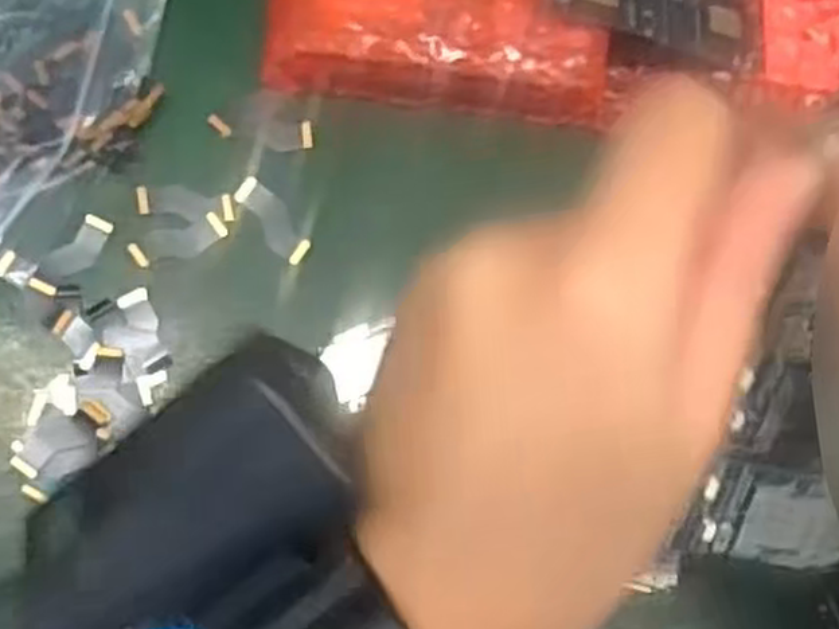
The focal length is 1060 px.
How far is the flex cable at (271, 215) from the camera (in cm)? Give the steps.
Endpoints: (242, 181), (303, 260)
Physical size: about 2.9 cm
Apparent size = sqrt((303 - 242)^2 + (260 - 181)^2) = 100 px
Distance = focal length * physical size / apparent size = 1060 * 2.9 / 100 = 30.7 cm
